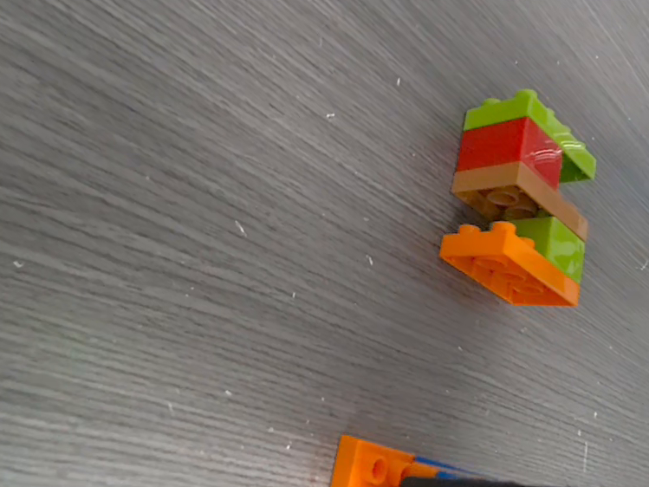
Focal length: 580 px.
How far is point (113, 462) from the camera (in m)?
0.16
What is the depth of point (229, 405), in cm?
18.5
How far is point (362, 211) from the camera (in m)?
0.22
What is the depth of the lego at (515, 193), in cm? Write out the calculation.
Physical size: about 5.6 cm
Edges: (453, 180), (573, 206)
Size in pixels = sqrt((573 - 453)^2 + (206 - 180)^2) = 123 px
Distance from the camera = focal length * physical size / size in pixels = 580 * 5.6 / 123 = 26.4 cm
